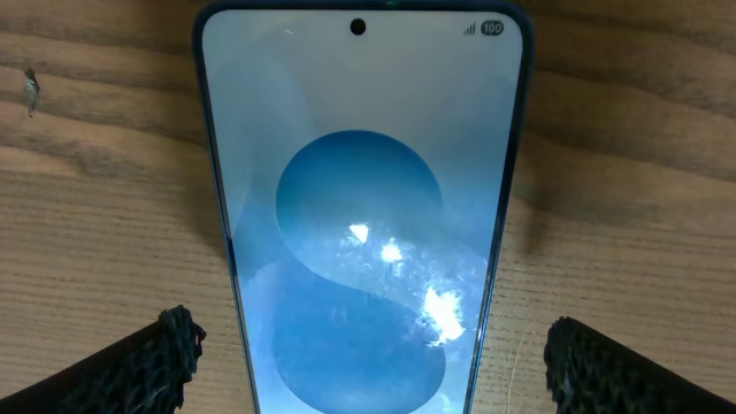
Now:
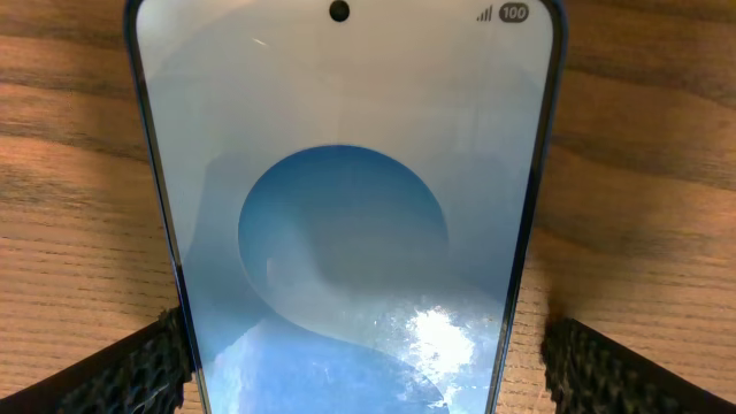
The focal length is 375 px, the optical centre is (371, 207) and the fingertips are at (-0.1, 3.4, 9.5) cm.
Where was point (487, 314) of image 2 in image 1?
[474, 268]
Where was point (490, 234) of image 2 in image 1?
[477, 202]
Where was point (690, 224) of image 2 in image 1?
[643, 196]
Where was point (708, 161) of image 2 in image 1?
[656, 144]
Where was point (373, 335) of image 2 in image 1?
[382, 284]
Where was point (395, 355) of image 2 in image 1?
[400, 302]
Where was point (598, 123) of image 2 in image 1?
[564, 113]
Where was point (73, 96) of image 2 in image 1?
[147, 91]
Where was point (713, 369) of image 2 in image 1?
[666, 320]
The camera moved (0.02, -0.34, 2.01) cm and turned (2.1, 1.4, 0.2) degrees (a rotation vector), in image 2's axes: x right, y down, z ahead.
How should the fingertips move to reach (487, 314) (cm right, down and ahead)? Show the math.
Same point in image 1: (474, 268)
Lens distortion: small
With the camera's turn undone = (474, 268) rotated by (-2.1, -1.4, -0.2) degrees = (465, 281)
Shift in y = 281 - 314 = -33 px
Pixels from centre = 281 - 207 = 74 px
Depth = (focal length * move down - pixels from centre * move ahead) / shift = (375 * (-0.34) - 74 * 2.01) / (-33) = (-127.5 - 148.74) / (-33) = -276.24 / (-33) = 8.4 cm
Right of the camera = (x - centre x) * depth / focal length = (487 - 371) * 8.4 / 375 = 2.6 cm
Down from the camera = (y - centre y) * depth / focal length = (314 - 207) * 8.4 / 375 = 2.4 cm
From the fingertips = (right, down, depth) - fingertips = (2.6, 2.4, 8.4) - (-0.1, 3.4, 9.5) = (2.7, -1.0, -1.1) cm
Between the fingers? maybe
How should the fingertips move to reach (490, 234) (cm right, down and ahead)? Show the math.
Same point in image 1: (477, 202)
Lens distortion: small
With the camera's turn undone = (477, 202) rotated by (-2.1, -1.4, -0.2) degrees = (467, 215)
Shift in x = 467 - 490 = -23 px
Pixels from centre = 467 - 371 = 96 px
Depth = (focal length * move right - pixels from centre * move ahead) / shift = (375 * 0.02 - 96 * 2.01) / (-23) = (7.5 - 192.96) / (-23) = -185.46 / (-23) = 8.1 cm
Right of the camera = (x - centre x) * depth / focal length = (490 - 371) * 8.1 / 375 = 2.6 cm
Down from the camera = (y - centre y) * depth / focal length = (234 - 207) * 8.1 / 375 = 0.6 cm
From the fingertips = (right, down, depth) - fingertips = (2.6, 0.6, 8.1) - (-0.1, 3.4, 9.5) = (2.7, -2.8, -1.4) cm
Between the fingers? no
